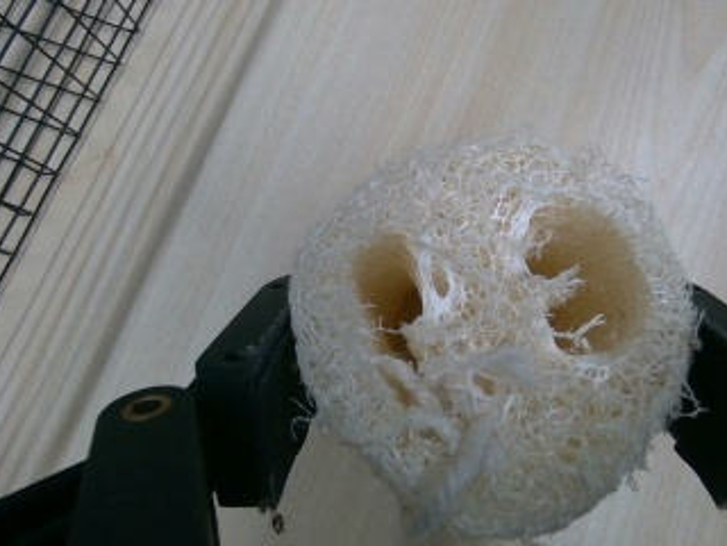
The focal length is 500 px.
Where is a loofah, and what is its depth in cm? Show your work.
Location: (496, 319)
Endpoints: (366, 182), (631, 472)
Span in pixels = sqrt((631 - 366)**2 + (472 - 182)**2) = 393 px
True span ~ 5.1 cm
Depth = focal length * true span / span in pixels = 500 * 5.1 / 393 = 6.5 cm
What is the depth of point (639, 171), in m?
0.163
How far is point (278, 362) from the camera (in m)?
0.072
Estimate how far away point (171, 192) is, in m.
0.153
